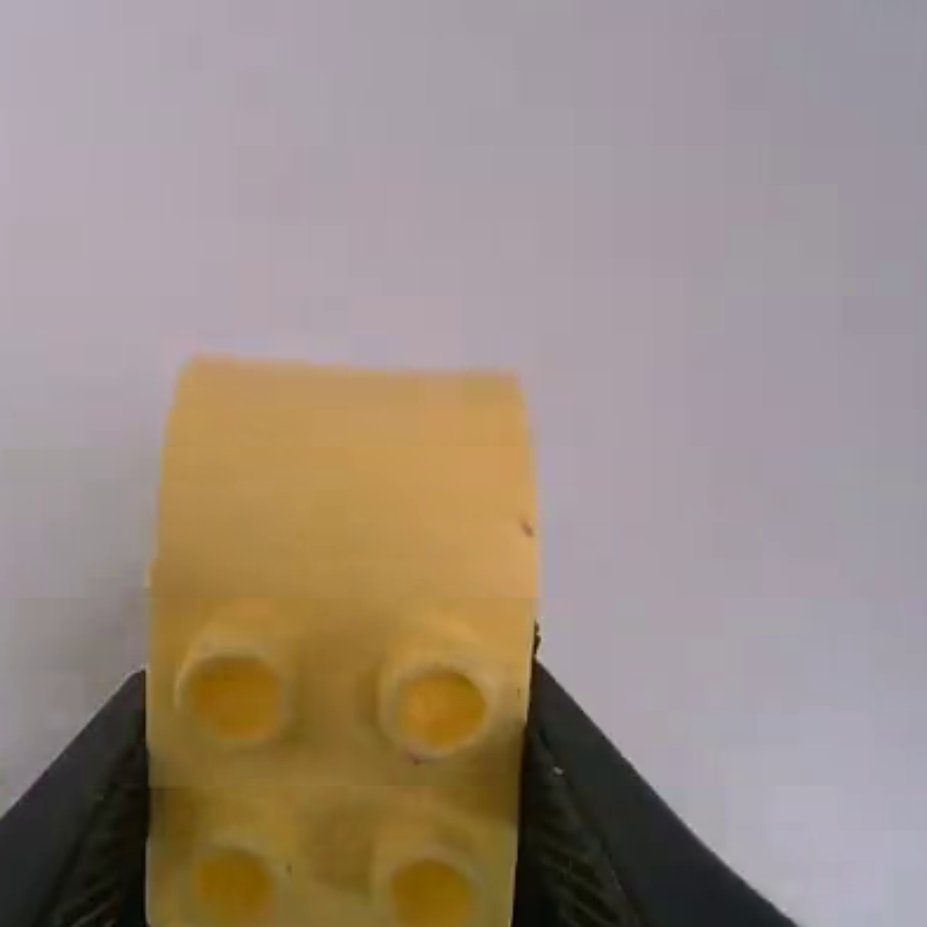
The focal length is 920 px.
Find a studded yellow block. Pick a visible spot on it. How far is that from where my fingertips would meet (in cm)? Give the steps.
Where the fingertips would meet: pixel (335, 714), depth: about 9.5 cm
Studded yellow block: pixel (344, 572), depth: about 7.2 cm
Ahead = object depth - fingertip depth = 7.2 - 9.5 = -2.3 cm
Right of the fingertips: about 0.1 cm
Down from the fingertips: about -2.0 cm
Distance = sqrt(ahead^2 + right^2 + down^2) = sqrt((-2.3)^2 + 0.1^2 + (-2.0)^2) = 3.0 cm
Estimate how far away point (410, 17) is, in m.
0.242
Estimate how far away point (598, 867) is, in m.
0.060
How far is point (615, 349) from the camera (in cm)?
23.9
